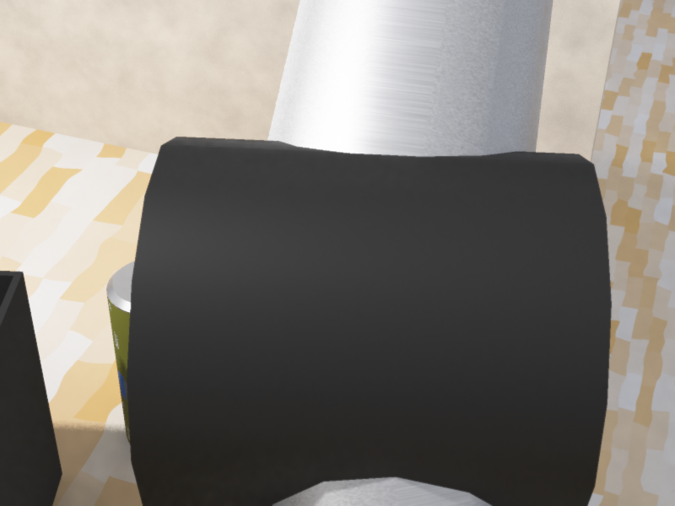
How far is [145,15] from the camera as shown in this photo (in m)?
0.959

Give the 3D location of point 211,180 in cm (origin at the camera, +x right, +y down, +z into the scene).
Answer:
(-2.5, -1.4, 22.1)

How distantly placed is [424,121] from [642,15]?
2865 mm

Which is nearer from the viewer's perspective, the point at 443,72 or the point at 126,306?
the point at 443,72

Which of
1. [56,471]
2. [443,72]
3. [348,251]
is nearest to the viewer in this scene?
[348,251]

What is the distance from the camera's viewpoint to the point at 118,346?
2.300ft

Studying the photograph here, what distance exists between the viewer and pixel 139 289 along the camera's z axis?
20.8 centimetres

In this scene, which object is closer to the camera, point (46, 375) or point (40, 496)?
point (40, 496)

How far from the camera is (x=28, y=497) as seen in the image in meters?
0.668

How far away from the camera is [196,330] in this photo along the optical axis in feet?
0.682

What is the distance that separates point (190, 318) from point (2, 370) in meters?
0.433

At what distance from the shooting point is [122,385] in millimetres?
724

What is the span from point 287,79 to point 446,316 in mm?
78

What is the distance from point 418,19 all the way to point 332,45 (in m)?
0.020

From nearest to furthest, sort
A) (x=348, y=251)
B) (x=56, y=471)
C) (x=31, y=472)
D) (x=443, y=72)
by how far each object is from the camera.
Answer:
(x=348, y=251), (x=443, y=72), (x=31, y=472), (x=56, y=471)

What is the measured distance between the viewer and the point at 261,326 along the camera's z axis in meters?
0.208

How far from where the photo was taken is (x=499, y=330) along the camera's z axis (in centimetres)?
20.6

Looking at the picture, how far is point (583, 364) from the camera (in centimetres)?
20.6

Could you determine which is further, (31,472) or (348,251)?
(31,472)

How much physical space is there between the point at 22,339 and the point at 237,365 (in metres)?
0.465

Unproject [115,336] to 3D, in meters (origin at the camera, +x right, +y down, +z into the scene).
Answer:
(-0.137, 0.052, 0.700)

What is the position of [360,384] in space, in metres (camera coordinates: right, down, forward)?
(0.004, 0.024, 0.207)

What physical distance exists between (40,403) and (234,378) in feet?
1.665
